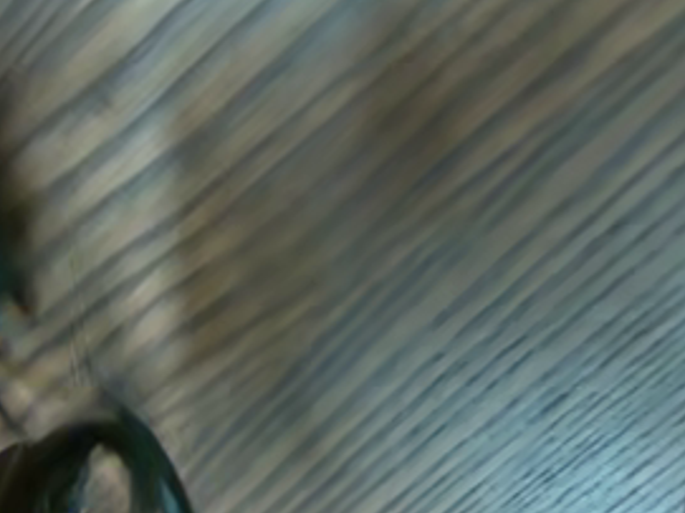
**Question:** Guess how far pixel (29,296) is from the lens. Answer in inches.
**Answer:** 6.4

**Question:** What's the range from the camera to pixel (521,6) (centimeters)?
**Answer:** 13.5

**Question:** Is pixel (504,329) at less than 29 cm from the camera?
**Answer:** yep

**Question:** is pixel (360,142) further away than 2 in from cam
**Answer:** yep

